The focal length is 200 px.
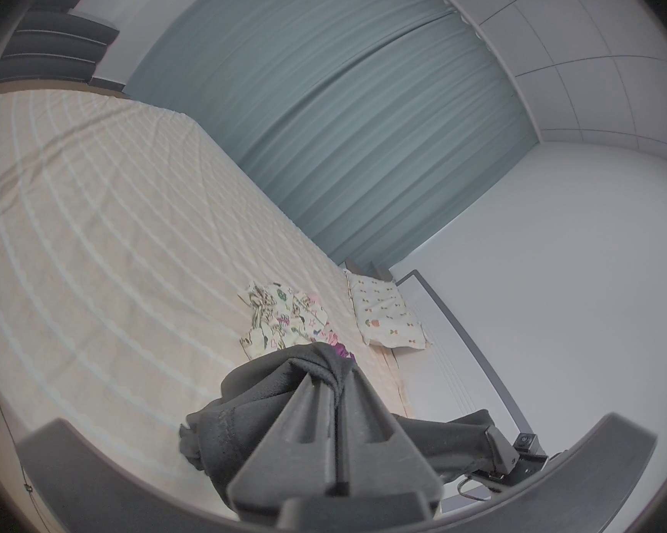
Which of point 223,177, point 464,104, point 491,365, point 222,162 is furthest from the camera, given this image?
point 464,104

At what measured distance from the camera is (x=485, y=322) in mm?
875

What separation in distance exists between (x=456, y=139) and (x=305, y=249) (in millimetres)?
1617

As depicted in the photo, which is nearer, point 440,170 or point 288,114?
point 288,114

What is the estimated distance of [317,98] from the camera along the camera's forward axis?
4.090ft

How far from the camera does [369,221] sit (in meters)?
1.714

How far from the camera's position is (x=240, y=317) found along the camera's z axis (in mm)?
486

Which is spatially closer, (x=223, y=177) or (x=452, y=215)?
(x=223, y=177)

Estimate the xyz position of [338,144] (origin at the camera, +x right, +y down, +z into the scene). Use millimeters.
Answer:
(35, -956, 1413)

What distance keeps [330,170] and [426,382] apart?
1581 millimetres

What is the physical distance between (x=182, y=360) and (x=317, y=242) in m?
1.534

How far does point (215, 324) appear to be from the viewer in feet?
1.340

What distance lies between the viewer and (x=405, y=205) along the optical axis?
1.651 meters

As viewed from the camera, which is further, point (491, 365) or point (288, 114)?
point (288, 114)

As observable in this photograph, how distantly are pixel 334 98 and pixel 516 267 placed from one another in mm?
1728

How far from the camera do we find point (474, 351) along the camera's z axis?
0.811 meters

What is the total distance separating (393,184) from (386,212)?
0.250m

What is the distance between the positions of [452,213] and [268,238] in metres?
1.684

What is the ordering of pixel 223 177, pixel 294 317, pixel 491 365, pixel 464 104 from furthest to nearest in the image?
pixel 464 104, pixel 223 177, pixel 491 365, pixel 294 317

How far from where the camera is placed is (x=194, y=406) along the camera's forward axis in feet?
0.851

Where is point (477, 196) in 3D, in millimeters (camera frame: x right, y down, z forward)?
(1404, -679, 1613)

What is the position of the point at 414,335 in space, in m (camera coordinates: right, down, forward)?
(0.454, 0.394, 1.046)

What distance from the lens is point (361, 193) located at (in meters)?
1.595
